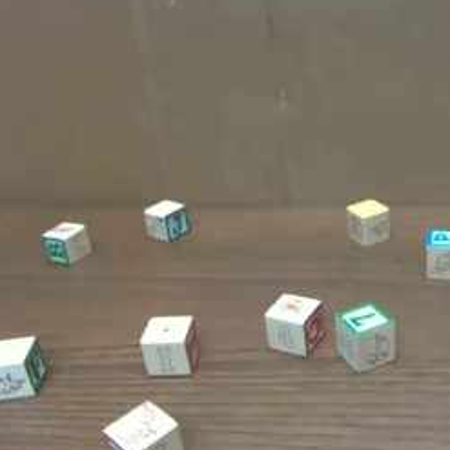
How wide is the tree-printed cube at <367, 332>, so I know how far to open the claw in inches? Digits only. 1.5
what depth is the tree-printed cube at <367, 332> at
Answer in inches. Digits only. 15.2
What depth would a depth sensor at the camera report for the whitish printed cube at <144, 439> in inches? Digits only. 12.6
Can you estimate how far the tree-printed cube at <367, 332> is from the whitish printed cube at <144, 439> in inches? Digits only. 6.0
